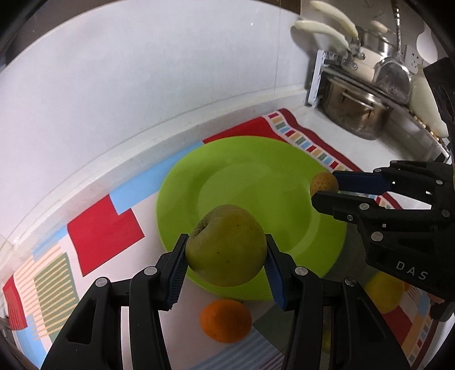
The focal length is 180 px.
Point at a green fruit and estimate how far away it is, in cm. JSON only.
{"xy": [226, 247], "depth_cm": 8.3}
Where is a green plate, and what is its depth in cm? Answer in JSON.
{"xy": [264, 176], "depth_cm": 22.5}
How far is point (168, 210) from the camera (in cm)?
18.1
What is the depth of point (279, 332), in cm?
11.6
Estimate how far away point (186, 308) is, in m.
0.135
